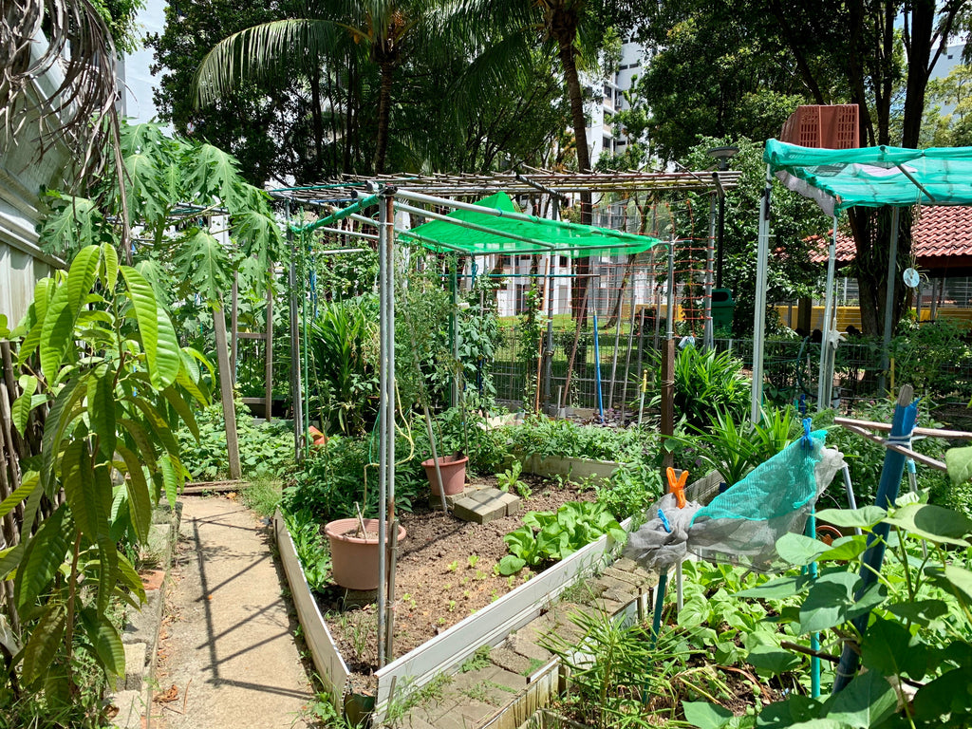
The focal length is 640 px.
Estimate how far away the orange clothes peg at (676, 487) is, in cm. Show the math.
Edges: (684, 470), (681, 508)
Real size ≈ 14.4 cm
Size in the image = sqrt((684 - 681)^2 + (508 - 470)^2) = 38 px
Depth = focal length * real size / size in the image = 640 * 14.4 / 38 = 242.5 cm
